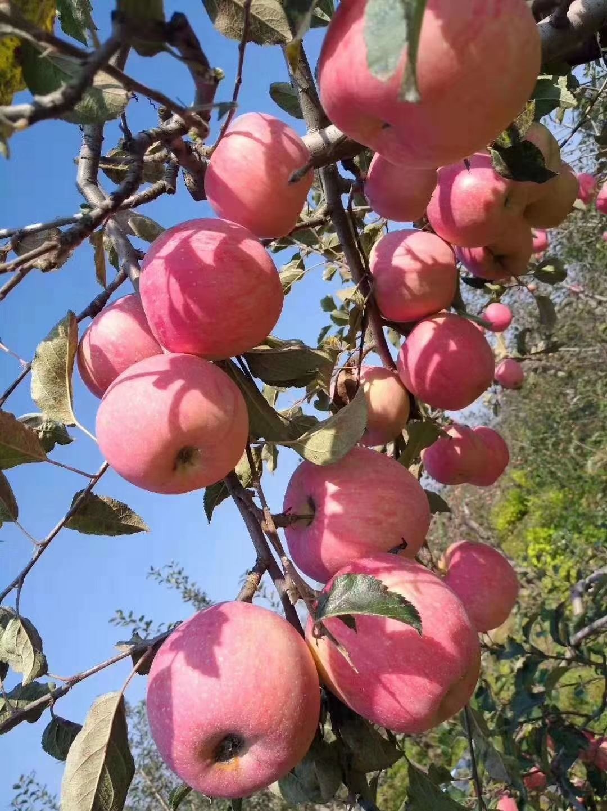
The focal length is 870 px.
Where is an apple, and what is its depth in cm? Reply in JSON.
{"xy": [233, 699], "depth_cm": 35.7}
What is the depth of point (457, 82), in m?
0.303
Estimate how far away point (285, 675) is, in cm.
36.0
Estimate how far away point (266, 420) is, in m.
0.446
